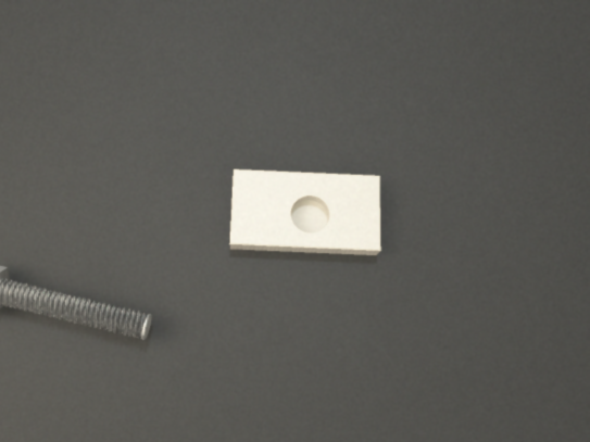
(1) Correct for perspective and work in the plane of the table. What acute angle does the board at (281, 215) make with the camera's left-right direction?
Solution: About 1 degree.
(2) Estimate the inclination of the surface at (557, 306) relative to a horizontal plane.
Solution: About 0 degrees.
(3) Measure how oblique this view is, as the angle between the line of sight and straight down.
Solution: About 17 degrees.
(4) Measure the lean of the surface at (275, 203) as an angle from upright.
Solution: About 90 degrees.
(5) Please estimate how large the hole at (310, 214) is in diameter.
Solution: About 2cm.
